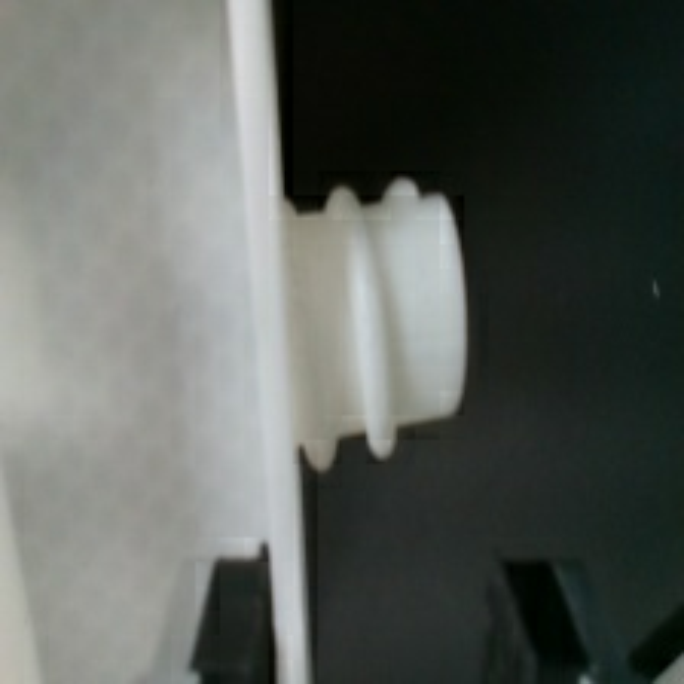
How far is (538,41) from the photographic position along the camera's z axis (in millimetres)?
103

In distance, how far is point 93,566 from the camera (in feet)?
0.366

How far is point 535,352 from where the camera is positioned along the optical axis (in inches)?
4.58

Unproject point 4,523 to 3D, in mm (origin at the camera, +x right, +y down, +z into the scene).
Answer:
(-76, 23, 107)

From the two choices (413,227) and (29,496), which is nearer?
(413,227)

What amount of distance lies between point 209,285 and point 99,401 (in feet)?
0.092

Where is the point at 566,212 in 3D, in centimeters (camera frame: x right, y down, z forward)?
(5.0, -1.6, 11.1)

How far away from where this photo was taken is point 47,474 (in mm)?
106

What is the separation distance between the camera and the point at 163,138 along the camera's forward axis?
0.097 meters

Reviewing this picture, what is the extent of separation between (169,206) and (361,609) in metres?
0.072

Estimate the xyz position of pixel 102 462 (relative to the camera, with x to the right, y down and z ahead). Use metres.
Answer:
(-0.054, 0.016, 0.107)

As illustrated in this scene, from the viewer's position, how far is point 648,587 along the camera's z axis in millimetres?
133

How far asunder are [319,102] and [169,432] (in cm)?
5.2

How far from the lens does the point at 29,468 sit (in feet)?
0.346

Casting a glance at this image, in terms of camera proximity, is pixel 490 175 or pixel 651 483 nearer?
pixel 490 175

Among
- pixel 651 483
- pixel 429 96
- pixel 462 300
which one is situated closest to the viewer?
pixel 462 300

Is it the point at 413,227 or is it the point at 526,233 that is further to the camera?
the point at 526,233

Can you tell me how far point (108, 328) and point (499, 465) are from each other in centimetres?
9.2

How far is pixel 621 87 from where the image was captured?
107mm

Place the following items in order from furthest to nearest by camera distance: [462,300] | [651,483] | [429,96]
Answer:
[651,483] → [429,96] → [462,300]

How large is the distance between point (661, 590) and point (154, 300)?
139 mm

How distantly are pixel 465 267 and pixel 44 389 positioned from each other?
9.3 cm

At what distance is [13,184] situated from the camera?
3.72 inches
